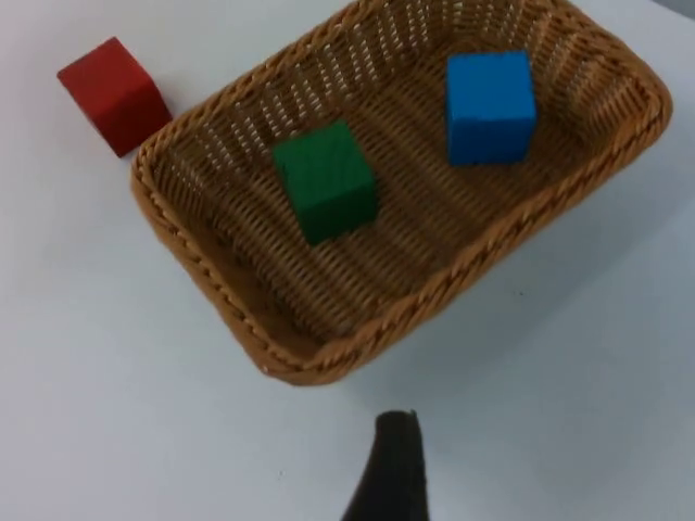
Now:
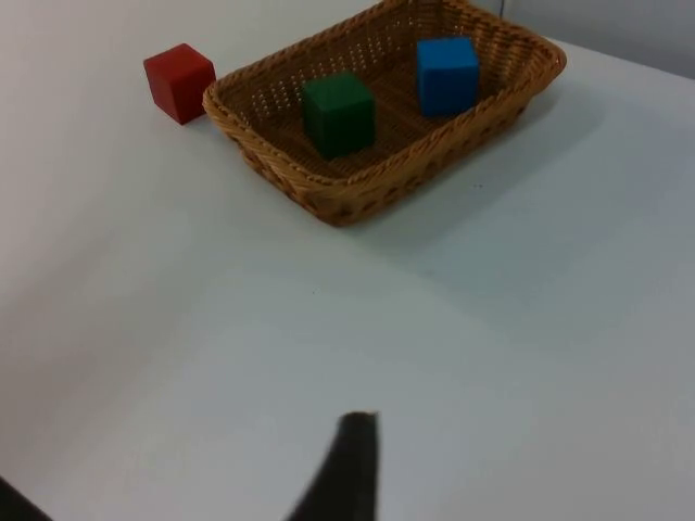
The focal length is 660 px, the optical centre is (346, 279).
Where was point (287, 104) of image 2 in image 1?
[259, 145]
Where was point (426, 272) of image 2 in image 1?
[433, 453]
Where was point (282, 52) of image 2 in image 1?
[248, 78]
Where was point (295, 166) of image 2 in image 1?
[252, 325]
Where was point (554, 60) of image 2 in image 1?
[653, 110]
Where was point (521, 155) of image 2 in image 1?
[585, 238]
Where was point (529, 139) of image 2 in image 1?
[599, 206]
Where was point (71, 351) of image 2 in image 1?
out of view
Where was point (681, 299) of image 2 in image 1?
out of view
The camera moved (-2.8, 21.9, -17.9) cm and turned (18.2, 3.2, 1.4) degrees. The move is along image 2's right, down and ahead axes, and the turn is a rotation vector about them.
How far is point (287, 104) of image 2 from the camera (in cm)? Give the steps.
In image 1: (259, 145)
Lens distortion: small
Corrected for the turn = (259, 145) rotated by (-18.2, -3.2, -1.4) degrees = (222, 359)
Disparity in y = 359 − 104 = 255 px
Pixels from centre = 359 − 279 = 80 px
Depth = (focal length × move down − pixels from centre × move ahead) ÷ disparity = (660 × 21.9 − 80 × (-17.9)) ÷ 255 = (14454 − (-1432)) ÷ 255 = 15886 ÷ 255 = 62.3 cm
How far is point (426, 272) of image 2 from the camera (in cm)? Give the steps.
In image 1: (433, 453)
Lens distortion: small
Corrected for the turn = (433, 453) rotated by (-18.2, -3.2, -1.4) degrees = (413, 703)
Disparity in y = 703 − 272 = 431 px
Pixels from centre = 703 − 279 = 424 px
Depth = (focal length × move down − pixels from centre × move ahead) ÷ disparity = (660 × 21.9 − 424 × (-17.9)) ÷ 431 = (14454 − (-7589.6)) ÷ 431 = 22043.6 ÷ 431 = 51.1 cm
